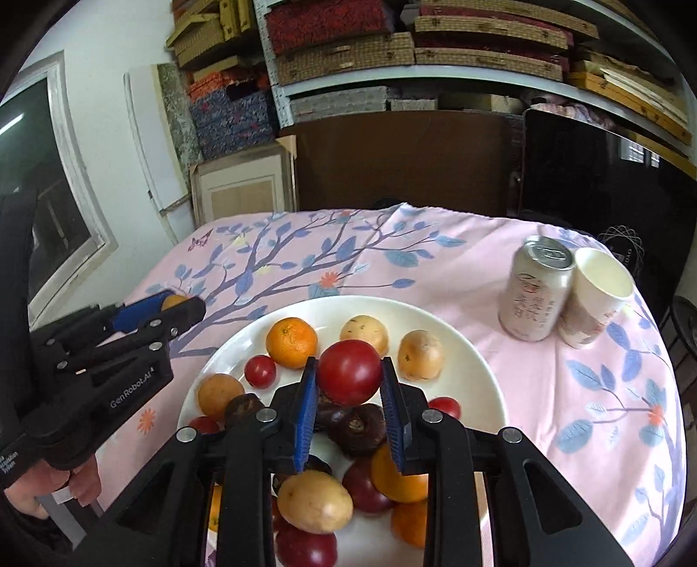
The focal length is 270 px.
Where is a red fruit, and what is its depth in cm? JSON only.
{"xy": [349, 369], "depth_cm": 10.9}
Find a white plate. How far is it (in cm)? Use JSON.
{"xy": [463, 378], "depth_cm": 19.3}
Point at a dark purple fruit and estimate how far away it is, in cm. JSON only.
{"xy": [359, 434], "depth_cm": 16.7}
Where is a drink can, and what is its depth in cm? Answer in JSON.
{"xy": [540, 278], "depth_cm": 18.3}
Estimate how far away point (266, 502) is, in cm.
4.7
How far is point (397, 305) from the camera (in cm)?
24.6
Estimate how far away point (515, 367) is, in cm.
21.1
